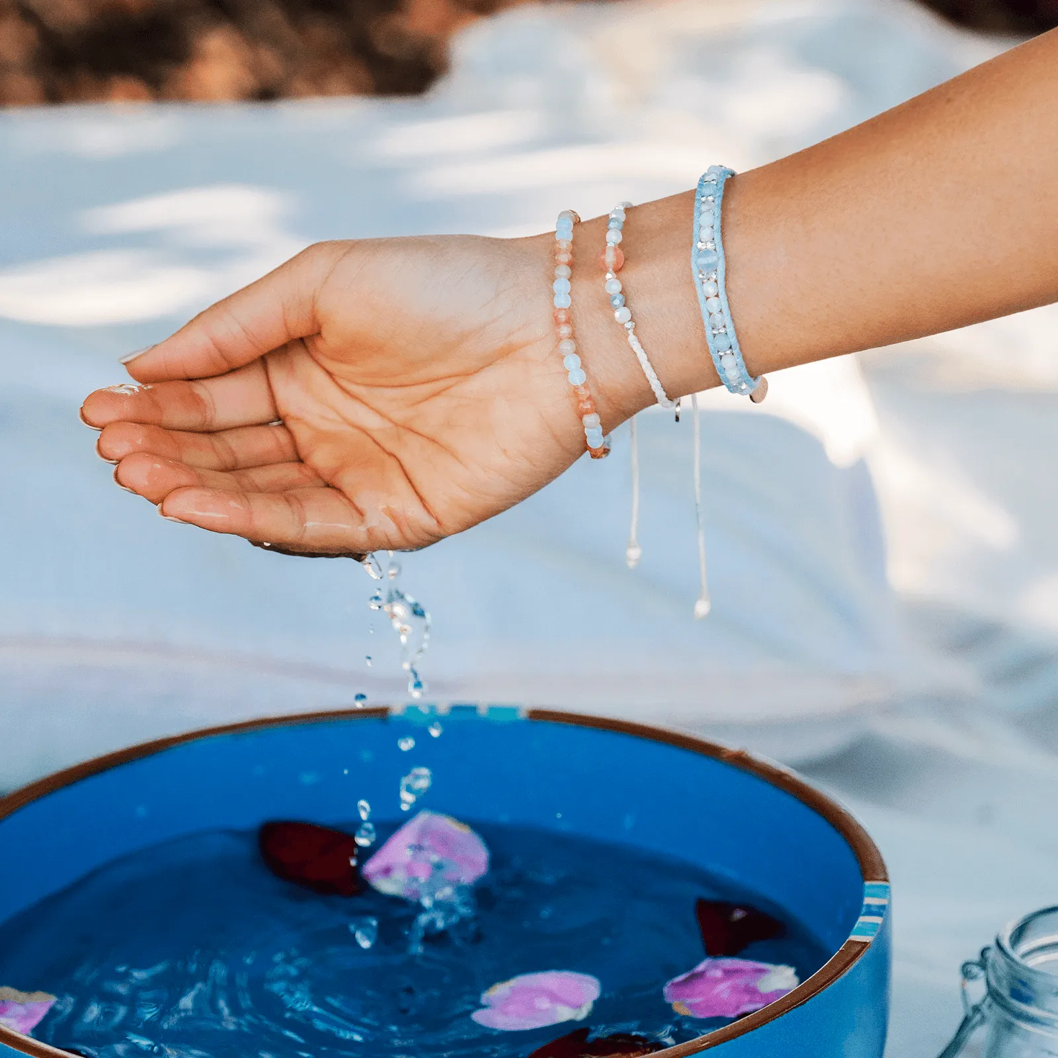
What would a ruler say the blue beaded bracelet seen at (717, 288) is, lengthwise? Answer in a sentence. The span of the blue beaded bracelet seen at (717, 288) along its longest direction is 2.2 in.
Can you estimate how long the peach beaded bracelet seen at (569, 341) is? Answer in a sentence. Physically, the peach beaded bracelet seen at (569, 341) is about 2.6 in in length.
